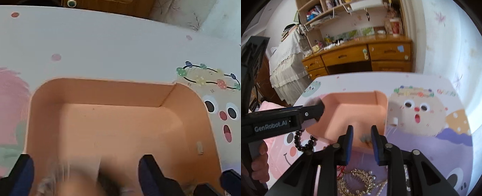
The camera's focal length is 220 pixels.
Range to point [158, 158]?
22.8cm
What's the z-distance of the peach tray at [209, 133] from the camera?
20.9cm
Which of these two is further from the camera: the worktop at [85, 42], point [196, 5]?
point [196, 5]
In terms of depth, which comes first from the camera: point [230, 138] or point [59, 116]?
point [59, 116]
